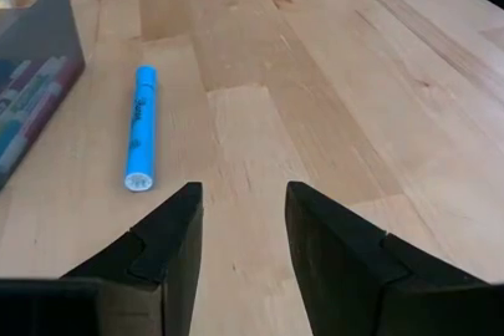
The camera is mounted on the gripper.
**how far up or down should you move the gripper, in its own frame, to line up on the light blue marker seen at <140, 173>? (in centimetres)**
Down by 5.2 centimeters

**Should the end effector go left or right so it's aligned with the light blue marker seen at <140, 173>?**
Left

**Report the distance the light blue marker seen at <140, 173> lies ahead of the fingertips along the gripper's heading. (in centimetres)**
12.1 centimeters

